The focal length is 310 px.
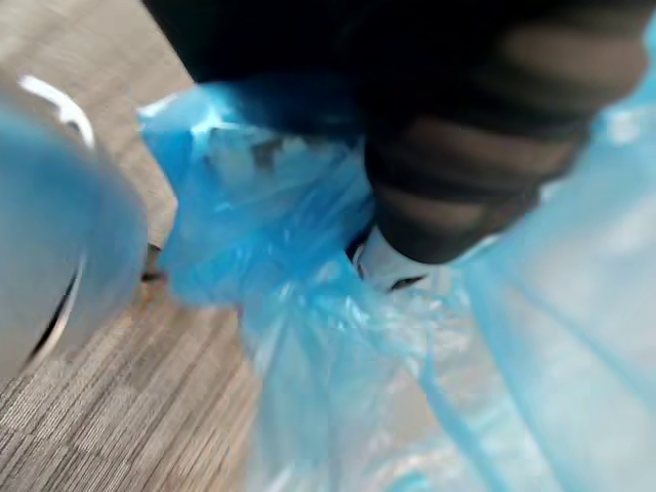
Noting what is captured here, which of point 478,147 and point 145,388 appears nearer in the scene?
point 478,147

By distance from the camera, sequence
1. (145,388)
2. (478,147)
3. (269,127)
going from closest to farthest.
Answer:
1. (478,147)
2. (269,127)
3. (145,388)

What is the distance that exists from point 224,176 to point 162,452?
0.70 m

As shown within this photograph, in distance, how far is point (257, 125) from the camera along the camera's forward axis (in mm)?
79

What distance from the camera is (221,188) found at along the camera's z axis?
0.302 feet

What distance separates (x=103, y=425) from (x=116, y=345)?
0.14 m

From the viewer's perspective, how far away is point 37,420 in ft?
1.61

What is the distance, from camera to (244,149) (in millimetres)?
82

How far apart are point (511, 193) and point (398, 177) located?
0.084ft

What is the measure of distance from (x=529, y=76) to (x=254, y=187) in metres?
0.07

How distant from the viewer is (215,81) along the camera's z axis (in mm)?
76

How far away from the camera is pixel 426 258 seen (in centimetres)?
9.9

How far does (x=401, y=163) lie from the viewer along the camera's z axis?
0.07 metres

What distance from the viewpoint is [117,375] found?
55.3 cm

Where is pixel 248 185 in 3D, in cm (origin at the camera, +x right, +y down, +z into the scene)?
(-2.6, -2.0, 9.0)

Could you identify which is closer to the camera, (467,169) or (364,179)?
(467,169)

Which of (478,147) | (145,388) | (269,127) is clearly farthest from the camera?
(145,388)

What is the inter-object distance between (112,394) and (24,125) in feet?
1.92

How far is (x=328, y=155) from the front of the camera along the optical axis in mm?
93

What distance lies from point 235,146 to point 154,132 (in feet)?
0.11

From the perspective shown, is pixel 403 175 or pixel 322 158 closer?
pixel 403 175

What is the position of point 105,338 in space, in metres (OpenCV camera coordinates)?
(-0.411, 0.148, 0.547)

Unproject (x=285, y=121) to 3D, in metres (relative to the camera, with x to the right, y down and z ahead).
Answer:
(-0.013, -0.035, 0.080)
